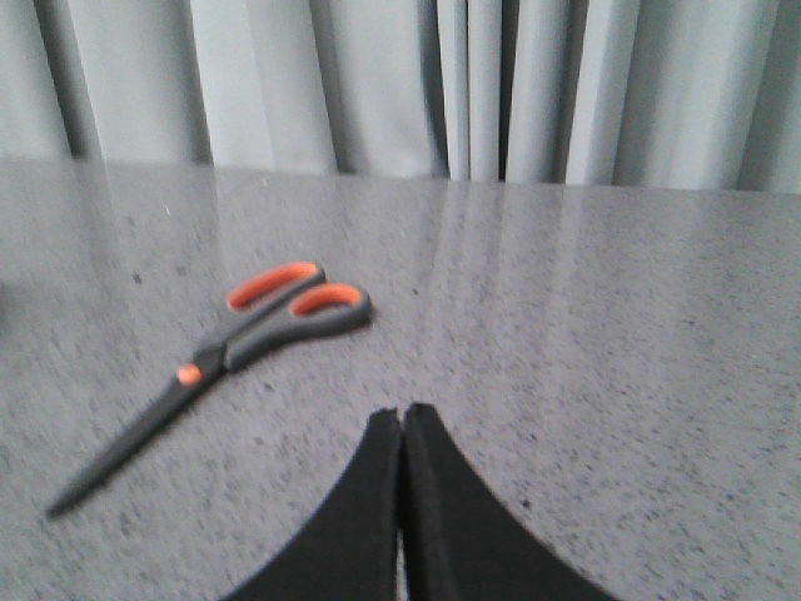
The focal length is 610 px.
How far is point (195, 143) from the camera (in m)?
0.653
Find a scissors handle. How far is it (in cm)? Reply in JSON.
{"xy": [334, 307], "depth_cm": 35.8}
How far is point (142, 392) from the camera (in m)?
0.280
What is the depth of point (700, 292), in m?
0.379
